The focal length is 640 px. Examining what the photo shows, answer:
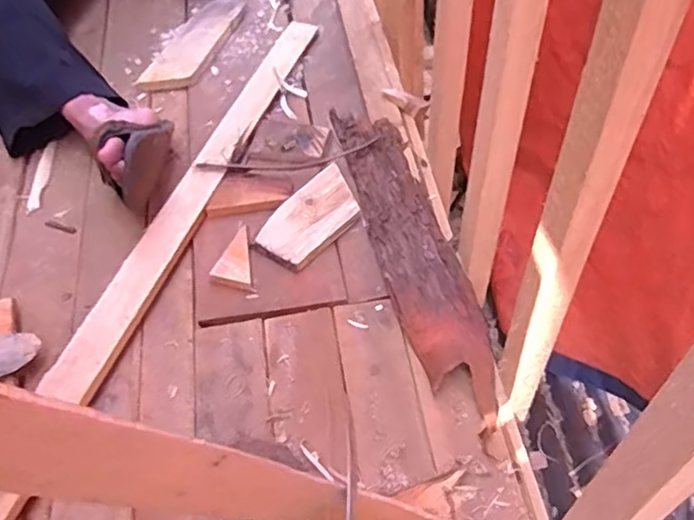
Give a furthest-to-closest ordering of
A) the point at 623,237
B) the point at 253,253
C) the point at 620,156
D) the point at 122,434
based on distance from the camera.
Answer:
the point at 623,237 → the point at 253,253 → the point at 620,156 → the point at 122,434

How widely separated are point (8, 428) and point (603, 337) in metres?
1.186

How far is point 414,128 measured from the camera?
3.531 ft

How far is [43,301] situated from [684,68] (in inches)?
37.05

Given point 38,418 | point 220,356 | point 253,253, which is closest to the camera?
point 38,418

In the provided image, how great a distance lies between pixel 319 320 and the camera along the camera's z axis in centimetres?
81.8

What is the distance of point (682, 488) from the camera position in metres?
0.407

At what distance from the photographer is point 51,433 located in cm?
29.7

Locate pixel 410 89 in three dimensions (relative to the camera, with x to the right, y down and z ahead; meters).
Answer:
(0.112, -0.284, 1.110)

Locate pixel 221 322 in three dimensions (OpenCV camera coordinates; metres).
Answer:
(-0.157, 0.083, 0.822)

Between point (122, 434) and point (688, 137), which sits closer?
point (122, 434)

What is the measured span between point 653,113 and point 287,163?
572mm

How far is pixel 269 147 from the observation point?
1.009 m

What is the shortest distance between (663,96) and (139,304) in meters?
0.811

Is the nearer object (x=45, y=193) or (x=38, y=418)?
(x=38, y=418)

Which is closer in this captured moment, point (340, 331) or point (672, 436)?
point (672, 436)

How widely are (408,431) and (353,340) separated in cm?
14.4

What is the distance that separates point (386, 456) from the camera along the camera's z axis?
0.687 meters

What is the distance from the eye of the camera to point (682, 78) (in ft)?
3.042

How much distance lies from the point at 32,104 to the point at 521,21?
0.740 m

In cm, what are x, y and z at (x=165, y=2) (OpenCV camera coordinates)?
(-33.8, -48.3, 131.1)

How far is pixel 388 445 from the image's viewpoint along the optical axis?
69.6 cm

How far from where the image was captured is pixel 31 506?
0.672 metres
